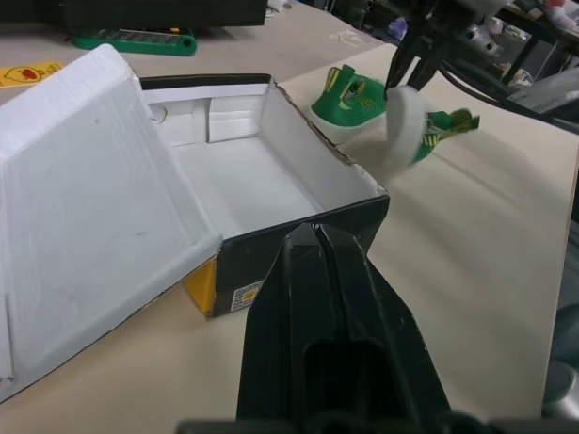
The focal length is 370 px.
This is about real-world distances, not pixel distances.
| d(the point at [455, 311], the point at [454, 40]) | 21.0 cm. |
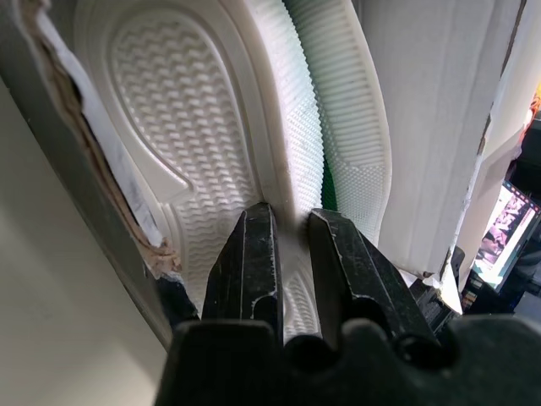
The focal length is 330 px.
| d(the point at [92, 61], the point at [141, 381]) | 11.4 cm. |
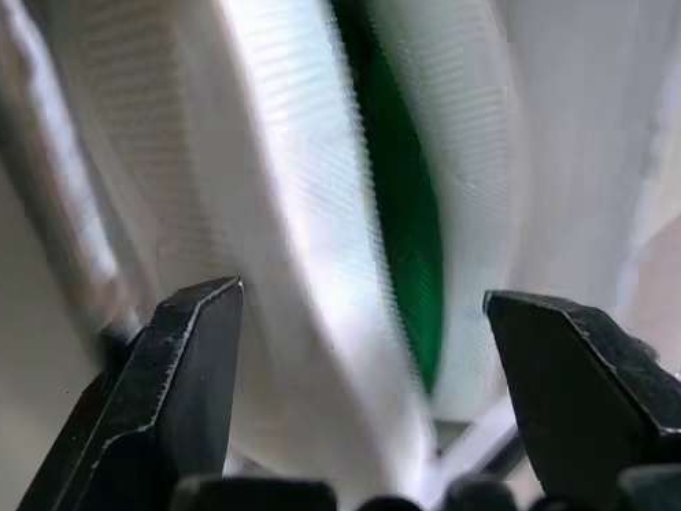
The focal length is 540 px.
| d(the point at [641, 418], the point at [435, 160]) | 6.5 cm. |
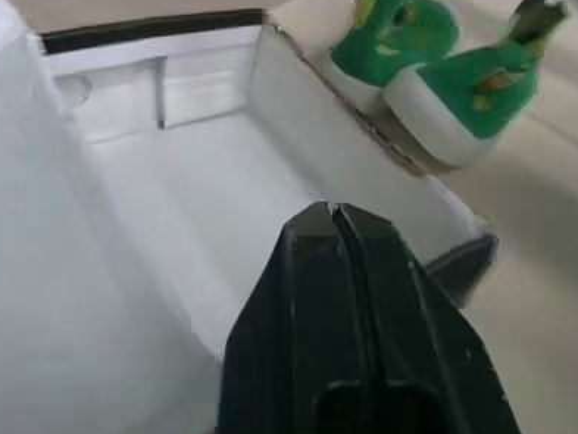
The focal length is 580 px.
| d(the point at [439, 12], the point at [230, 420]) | 41.1 cm. |
